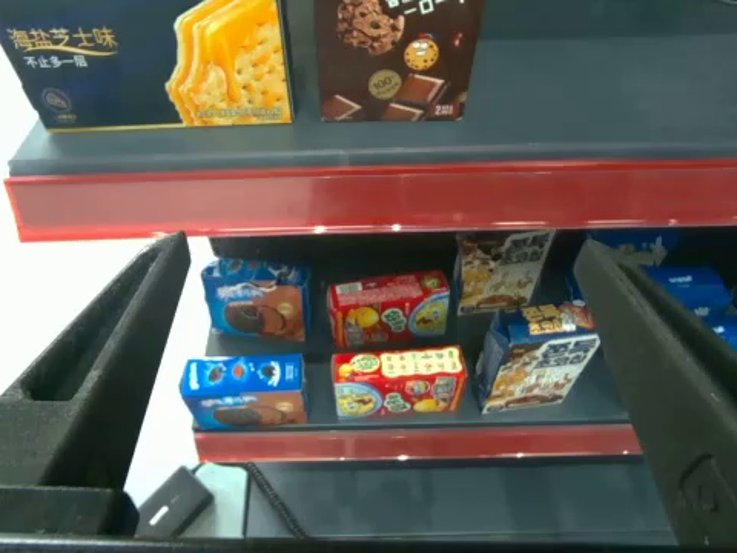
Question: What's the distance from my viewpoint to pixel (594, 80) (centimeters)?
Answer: 31.8

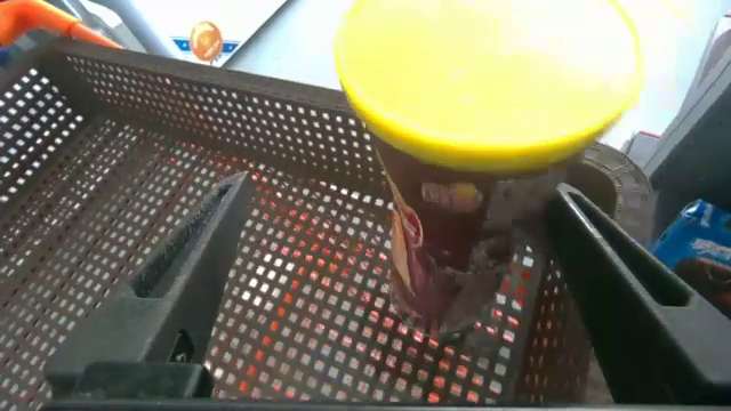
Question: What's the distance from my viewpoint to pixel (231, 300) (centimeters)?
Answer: 30.2

